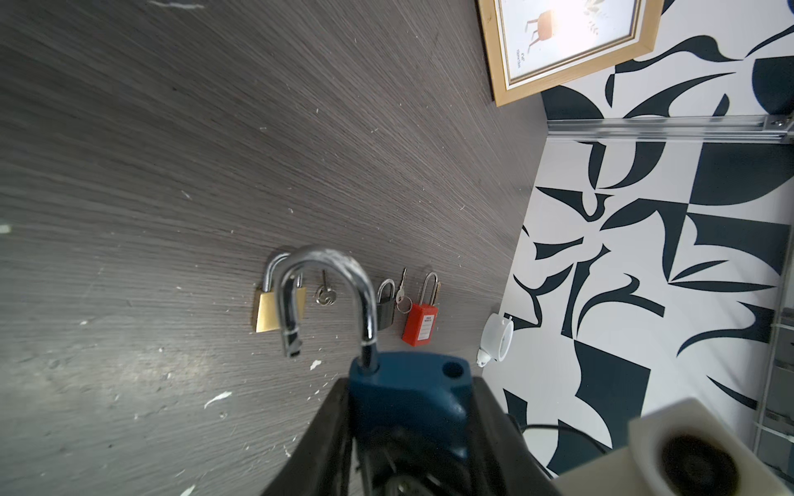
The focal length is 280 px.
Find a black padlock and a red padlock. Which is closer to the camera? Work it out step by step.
Black padlock: pixel (384, 304), depth ≈ 29.2 cm
Red padlock: pixel (423, 314), depth ≈ 34.2 cm
Comparison: 29.2 < 34.2
Closer: black padlock
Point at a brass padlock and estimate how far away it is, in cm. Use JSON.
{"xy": [266, 312], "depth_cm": 19.3}
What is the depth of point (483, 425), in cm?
6.9
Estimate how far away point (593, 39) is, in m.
0.350
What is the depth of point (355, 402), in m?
0.083
